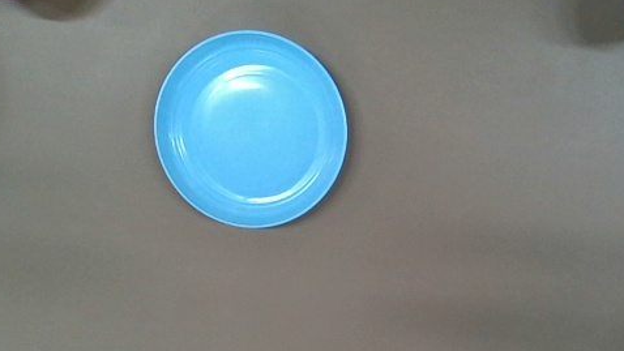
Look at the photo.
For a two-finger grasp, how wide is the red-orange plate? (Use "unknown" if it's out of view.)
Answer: unknown
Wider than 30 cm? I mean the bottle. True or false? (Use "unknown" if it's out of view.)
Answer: unknown
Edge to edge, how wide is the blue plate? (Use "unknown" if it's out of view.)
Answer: 20.0 cm
